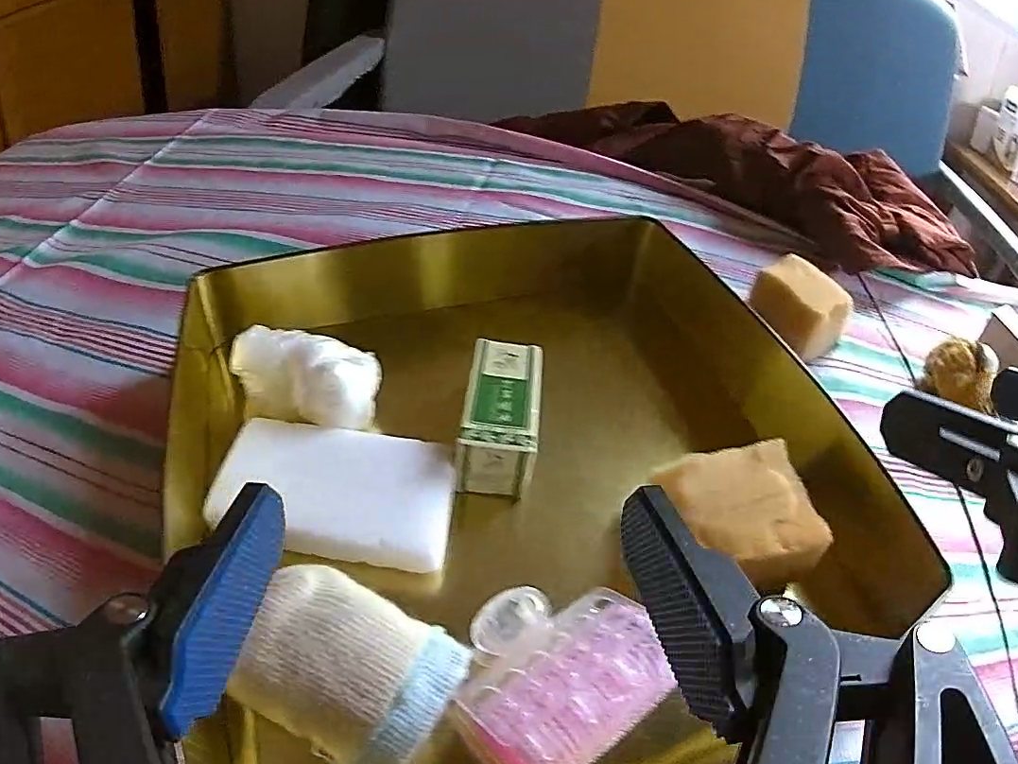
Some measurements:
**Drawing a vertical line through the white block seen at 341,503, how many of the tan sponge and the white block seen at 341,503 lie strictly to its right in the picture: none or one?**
one

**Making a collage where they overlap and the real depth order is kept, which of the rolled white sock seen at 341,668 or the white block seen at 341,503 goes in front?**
the rolled white sock

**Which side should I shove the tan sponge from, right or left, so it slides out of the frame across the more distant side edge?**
right

